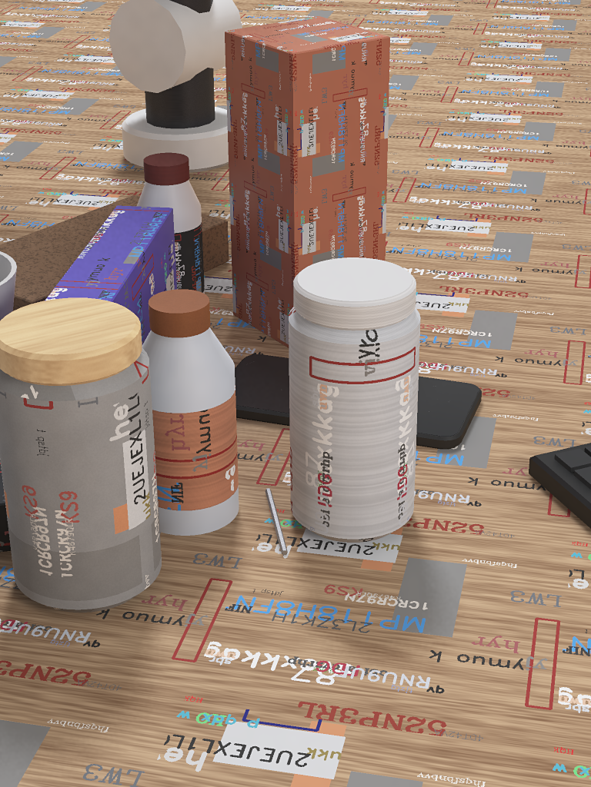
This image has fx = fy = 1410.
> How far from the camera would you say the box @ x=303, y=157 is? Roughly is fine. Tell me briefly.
About 34 inches from the camera.
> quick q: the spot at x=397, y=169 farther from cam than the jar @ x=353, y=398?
Yes.
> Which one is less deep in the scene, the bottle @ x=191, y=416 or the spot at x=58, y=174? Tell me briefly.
the bottle @ x=191, y=416
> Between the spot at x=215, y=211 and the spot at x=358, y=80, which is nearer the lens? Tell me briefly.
Should be the spot at x=358, y=80.
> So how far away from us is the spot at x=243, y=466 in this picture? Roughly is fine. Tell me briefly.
The camera is 31 inches from the spot at x=243, y=466.
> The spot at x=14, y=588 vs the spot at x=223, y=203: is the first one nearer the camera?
Yes.
